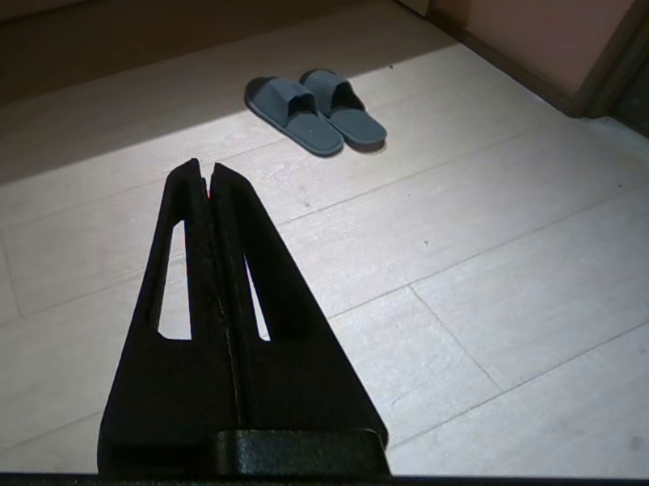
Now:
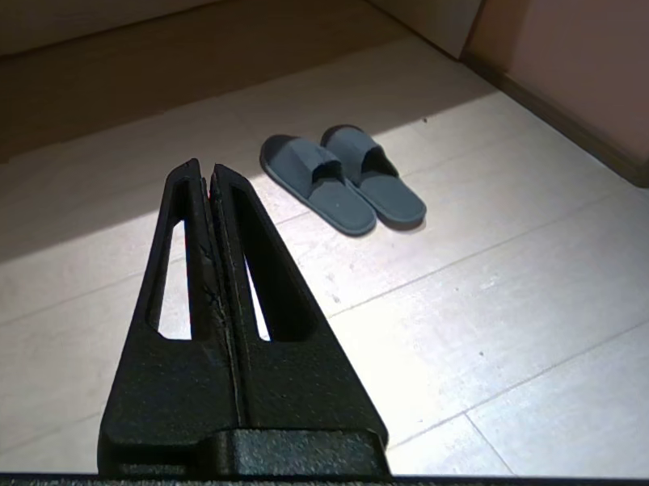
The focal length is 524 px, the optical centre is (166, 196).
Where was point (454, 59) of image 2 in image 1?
[421, 16]
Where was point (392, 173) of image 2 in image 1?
[359, 107]
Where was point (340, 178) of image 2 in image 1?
[313, 111]
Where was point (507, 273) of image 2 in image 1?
[453, 183]
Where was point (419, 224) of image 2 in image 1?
[381, 146]
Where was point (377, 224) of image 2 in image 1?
[344, 146]
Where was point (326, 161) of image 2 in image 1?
[300, 94]
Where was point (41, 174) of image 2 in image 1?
[52, 111]
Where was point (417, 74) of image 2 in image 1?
[387, 30]
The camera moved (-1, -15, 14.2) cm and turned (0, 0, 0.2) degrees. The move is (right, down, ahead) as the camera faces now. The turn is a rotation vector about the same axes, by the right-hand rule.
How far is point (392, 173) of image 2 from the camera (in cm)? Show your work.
Same point in image 1: (359, 107)
Lens distortion: small
Corrected for the turn = (359, 107) rotated by (0, 0, -0.2) degrees = (359, 106)
Shift in y = 106 − 173 = -67 px
Pixels from centre = 106 − 196 = -90 px
Depth = (focal length × move down − pixels from centre × move ahead) ÷ shift = (524 × (-15) − (-90) × 14.2) ÷ (-67) = (-7860 − (-1278)) ÷ (-67) = -6582 ÷ (-67) = 98.2 cm
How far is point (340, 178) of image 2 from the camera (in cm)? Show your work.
Same point in image 1: (313, 111)
Lens distortion: small
Corrected for the turn = (313, 111) rotated by (0, 0, -0.2) degrees = (313, 110)
Shift in y = 110 − 178 = -68 px
Pixels from centre = 110 − 196 = -86 px
Depth = (focal length × move down − pixels from centre × move ahead) ÷ shift = (524 × (-15) − (-86) × 14.2) ÷ (-68) = (-7860 − (-1221.2)) ÷ (-68) = -6638.8 ÷ (-68) = 97.6 cm
